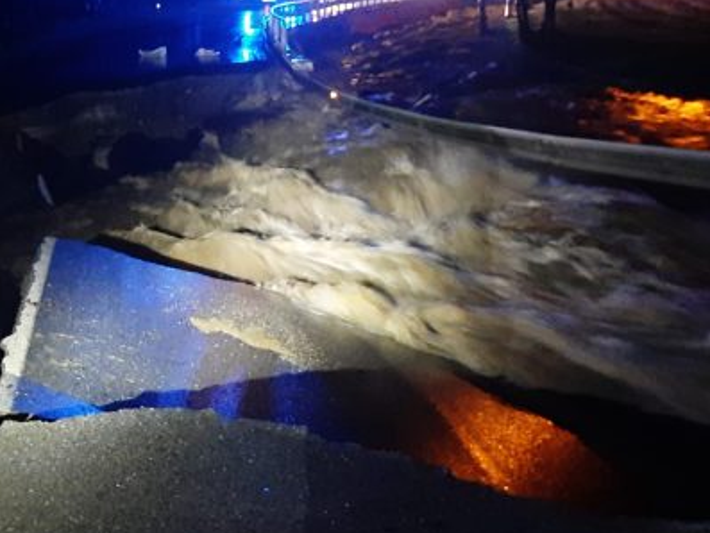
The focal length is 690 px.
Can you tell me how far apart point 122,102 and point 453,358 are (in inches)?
521

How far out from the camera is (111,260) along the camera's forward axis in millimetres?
7510

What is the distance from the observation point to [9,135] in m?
14.1

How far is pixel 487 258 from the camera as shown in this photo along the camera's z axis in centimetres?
833

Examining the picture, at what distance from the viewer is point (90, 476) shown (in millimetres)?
3856

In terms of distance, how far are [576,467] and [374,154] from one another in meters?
7.63

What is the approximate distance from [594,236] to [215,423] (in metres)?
5.66

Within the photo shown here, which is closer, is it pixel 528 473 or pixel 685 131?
pixel 528 473

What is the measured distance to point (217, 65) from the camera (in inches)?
850

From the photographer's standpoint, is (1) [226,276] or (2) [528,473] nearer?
(2) [528,473]

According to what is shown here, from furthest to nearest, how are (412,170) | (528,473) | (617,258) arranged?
(412,170) → (617,258) → (528,473)

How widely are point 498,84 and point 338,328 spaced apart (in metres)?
11.6

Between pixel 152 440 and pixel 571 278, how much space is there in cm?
518

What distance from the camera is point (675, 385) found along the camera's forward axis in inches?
237

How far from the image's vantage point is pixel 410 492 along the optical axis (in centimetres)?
391

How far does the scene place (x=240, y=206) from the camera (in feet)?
34.5

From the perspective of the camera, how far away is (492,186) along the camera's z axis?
1012 cm

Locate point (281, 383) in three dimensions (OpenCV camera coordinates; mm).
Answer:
(-632, 1000, 5850)

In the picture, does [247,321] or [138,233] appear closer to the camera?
[247,321]

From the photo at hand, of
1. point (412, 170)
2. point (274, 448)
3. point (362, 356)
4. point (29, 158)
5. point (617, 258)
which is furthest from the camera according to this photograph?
point (29, 158)

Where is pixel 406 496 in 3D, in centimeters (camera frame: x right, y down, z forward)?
(28, 127, 388)

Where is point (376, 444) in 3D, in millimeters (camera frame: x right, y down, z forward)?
(150, 1317, 5152)

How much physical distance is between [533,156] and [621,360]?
4804 mm
